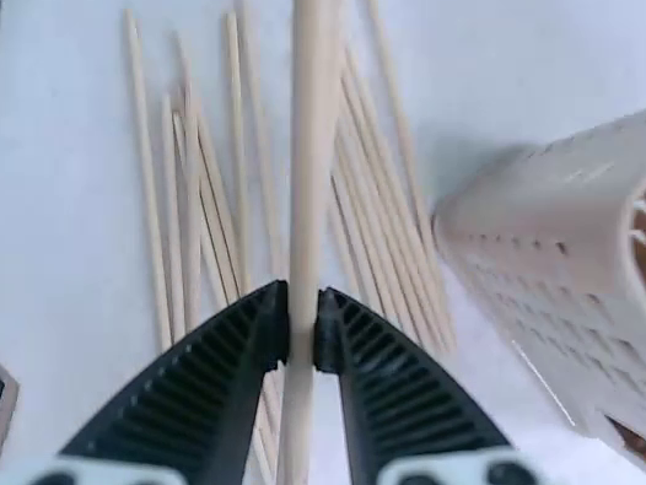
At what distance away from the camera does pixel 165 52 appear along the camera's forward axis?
0.275m

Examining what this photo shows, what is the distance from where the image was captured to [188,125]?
275mm

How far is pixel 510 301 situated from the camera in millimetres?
235

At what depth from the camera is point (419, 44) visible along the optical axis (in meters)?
0.283

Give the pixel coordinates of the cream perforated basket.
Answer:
[565,284]

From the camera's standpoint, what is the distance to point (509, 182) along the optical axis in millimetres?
222

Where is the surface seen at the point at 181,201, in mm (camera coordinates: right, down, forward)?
(-71, -20, 275)

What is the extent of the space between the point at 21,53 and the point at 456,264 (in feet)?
0.777

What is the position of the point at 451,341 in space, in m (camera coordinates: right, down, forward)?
(0.064, 0.050, 0.283)

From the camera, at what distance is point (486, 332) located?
286 millimetres

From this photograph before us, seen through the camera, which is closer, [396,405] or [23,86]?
[396,405]

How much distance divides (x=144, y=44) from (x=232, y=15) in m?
0.047

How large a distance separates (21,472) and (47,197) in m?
0.224

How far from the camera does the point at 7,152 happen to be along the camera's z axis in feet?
0.887

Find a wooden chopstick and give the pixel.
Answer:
[313,124]

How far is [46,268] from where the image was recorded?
0.892 feet

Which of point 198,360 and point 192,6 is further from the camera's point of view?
point 192,6

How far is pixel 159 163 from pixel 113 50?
6.0cm
